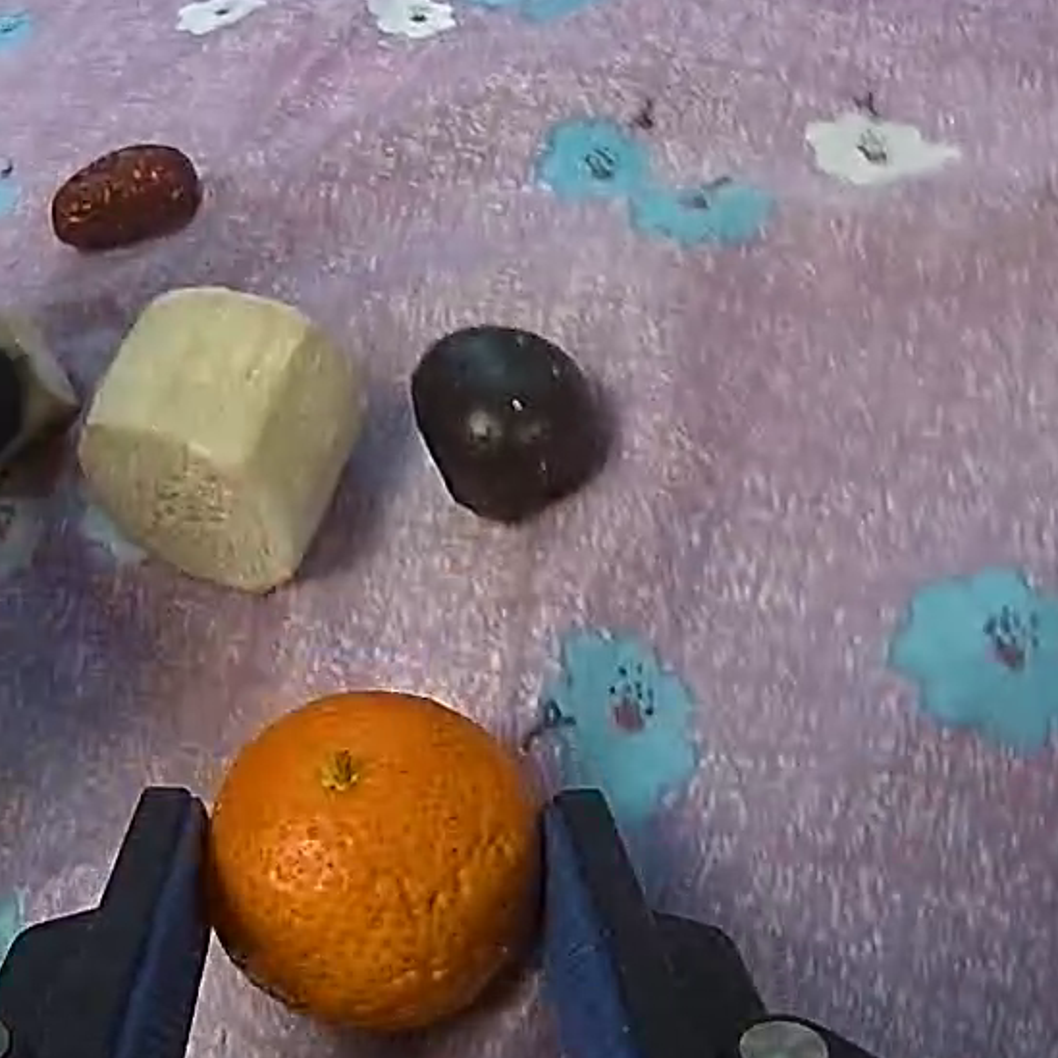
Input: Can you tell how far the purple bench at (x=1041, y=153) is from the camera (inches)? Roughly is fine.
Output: 7
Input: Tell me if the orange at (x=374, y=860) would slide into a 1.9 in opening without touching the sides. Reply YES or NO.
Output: YES.
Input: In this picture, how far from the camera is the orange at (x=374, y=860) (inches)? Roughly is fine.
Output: 4
